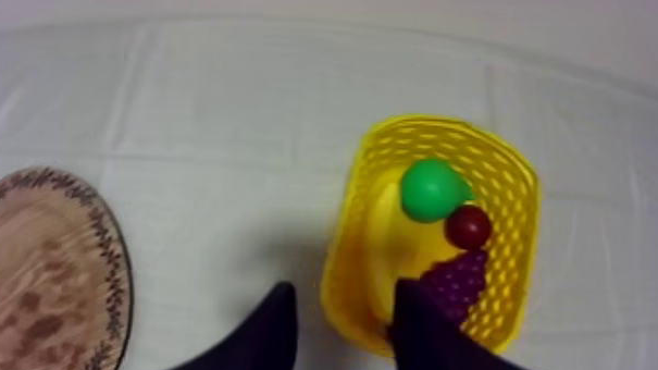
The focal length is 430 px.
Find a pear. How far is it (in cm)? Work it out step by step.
Pixel: (431, 189)
Opposite edges: (402, 209), (456, 172)
Size in pixels = √((456 - 402)² + (209 - 172)²) = 65 px
Physical size ≈ 6.7 cm
Distance from the camera = focal length × physical size / size in pixels = 430 × 6.7 / 65 = 44.3 cm
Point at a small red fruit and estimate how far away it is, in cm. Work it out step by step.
Pixel: (468, 225)
Opposite edges: (452, 244), (484, 212)
Size in pixels = √((484 - 452)² + (244 - 212)²) = 45 px
Physical size ≈ 4.7 cm
Distance from the camera = focal length × physical size / size in pixels = 430 × 4.7 / 45 = 44.9 cm
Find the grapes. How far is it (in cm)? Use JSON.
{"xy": [455, 286], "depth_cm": 40.4}
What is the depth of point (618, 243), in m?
0.47
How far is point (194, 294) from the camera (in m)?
0.40
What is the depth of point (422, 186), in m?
0.41
